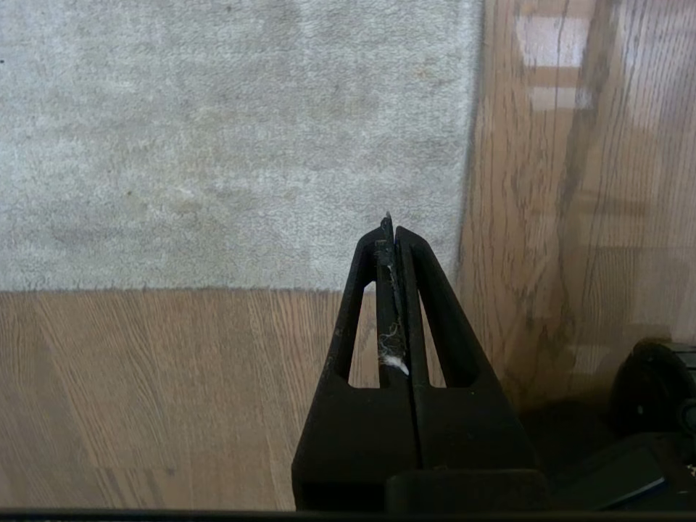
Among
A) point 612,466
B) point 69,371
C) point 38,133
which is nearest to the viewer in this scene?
point 612,466

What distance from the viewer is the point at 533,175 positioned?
0.461 metres

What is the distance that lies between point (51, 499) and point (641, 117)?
2.949ft

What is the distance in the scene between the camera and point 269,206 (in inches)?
18.48

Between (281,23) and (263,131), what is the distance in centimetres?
9.4

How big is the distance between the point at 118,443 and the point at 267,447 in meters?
0.206

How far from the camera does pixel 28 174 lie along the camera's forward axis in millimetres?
472

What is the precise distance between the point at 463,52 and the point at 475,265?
0.212 m

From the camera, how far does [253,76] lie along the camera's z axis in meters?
0.424

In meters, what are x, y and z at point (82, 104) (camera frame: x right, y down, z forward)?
(-0.249, -0.146, 0.439)

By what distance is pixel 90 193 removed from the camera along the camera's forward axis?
0.475m

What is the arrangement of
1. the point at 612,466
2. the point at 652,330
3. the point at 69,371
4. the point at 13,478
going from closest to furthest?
1. the point at 612,466
2. the point at 652,330
3. the point at 69,371
4. the point at 13,478

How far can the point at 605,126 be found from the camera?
0.439 metres

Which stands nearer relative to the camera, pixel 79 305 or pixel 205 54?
pixel 205 54

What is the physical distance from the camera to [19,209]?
1.602 ft

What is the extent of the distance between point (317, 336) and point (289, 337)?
3.3 cm

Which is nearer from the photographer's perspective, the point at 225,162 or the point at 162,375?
the point at 225,162

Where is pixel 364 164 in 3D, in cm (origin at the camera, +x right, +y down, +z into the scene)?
(1.6, -9.1, 44.9)

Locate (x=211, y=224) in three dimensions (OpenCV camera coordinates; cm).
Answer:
(-13.9, -3.7, 48.0)

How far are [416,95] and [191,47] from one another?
0.204 m

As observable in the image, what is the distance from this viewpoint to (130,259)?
50.1 centimetres

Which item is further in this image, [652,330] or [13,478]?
[13,478]

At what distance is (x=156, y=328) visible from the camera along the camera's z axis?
543 millimetres
